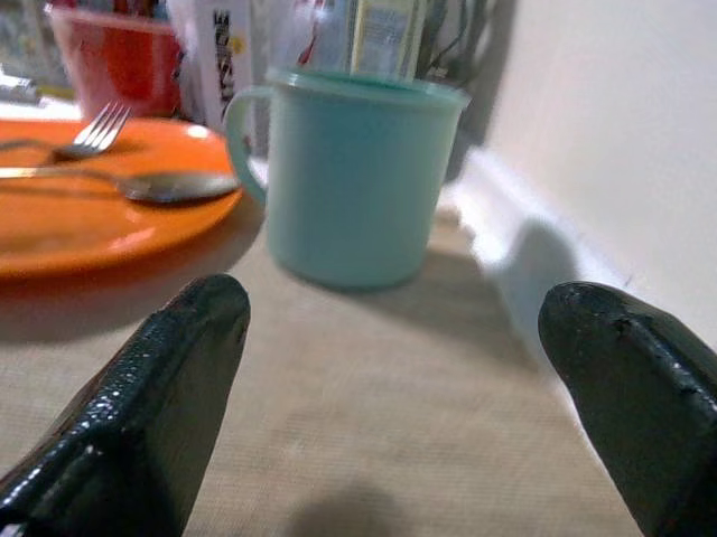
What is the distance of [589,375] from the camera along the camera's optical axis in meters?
0.08

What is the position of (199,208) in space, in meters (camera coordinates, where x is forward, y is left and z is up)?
(0.227, 0.080, 0.027)

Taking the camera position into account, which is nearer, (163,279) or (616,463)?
(616,463)

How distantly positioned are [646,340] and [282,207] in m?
0.15

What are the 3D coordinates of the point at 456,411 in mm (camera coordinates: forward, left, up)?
(135, -29, -44)

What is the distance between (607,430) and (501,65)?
301 millimetres

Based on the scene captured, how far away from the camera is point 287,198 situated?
18.7cm

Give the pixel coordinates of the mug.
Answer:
(359, 180)

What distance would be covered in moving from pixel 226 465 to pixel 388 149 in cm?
11.5

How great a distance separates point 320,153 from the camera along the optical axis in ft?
0.55

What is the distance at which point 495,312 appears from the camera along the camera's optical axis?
0.632 feet

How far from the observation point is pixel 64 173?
24.0 centimetres

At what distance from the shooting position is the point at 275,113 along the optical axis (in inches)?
7.15

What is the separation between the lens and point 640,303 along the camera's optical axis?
80 millimetres

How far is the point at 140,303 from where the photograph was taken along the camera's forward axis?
160 mm

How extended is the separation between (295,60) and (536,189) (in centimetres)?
22.7

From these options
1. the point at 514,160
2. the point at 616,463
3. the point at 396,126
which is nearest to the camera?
the point at 616,463

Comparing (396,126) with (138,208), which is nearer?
(396,126)
